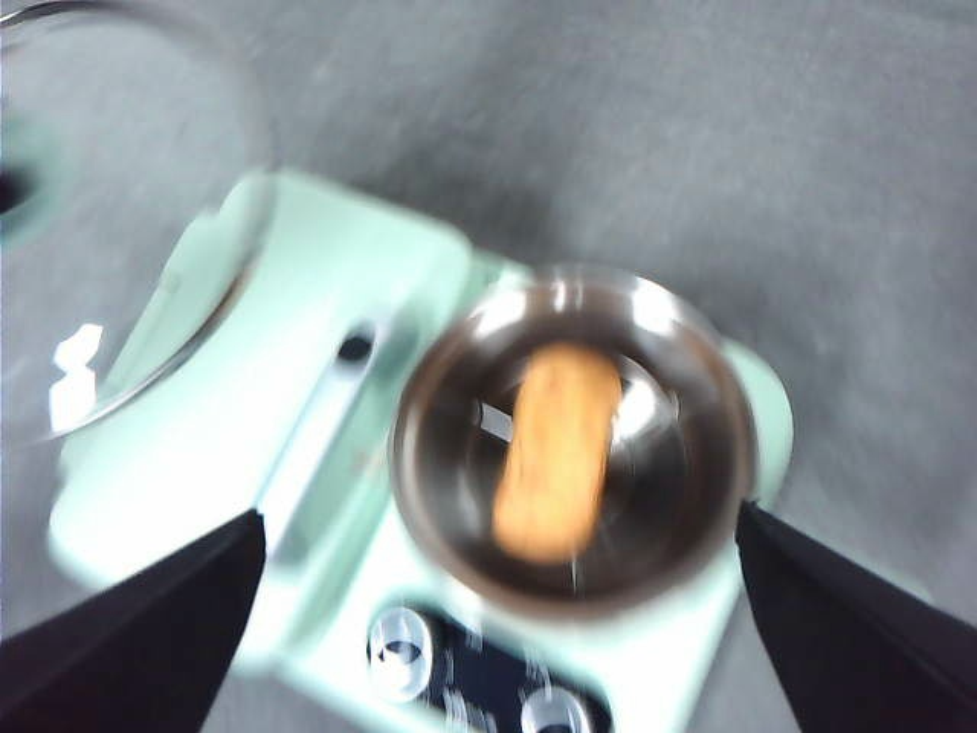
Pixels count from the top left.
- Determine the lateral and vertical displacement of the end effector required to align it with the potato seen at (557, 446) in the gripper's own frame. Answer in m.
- Right: 0.024m, then down: 0.067m.
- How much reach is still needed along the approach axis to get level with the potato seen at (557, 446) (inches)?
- 6.1in.
